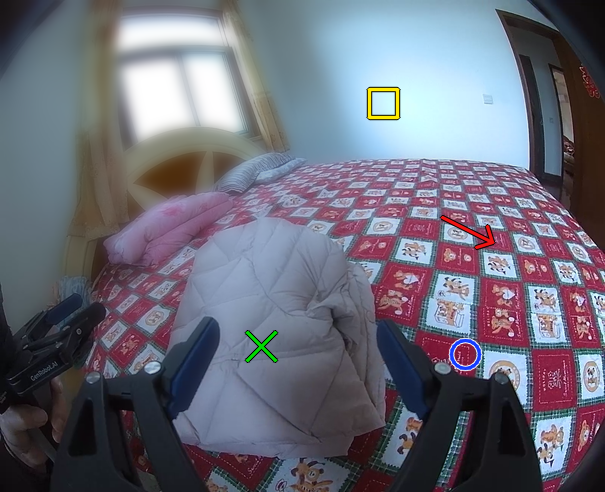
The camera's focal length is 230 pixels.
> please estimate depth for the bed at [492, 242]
Roughly 38.2cm.
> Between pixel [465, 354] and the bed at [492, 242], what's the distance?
Roughly 31.1cm.
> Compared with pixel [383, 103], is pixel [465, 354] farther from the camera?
No.
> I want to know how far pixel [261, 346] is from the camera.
Roughly 19.8cm.
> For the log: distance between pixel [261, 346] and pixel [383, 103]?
Roughly 232.6cm.
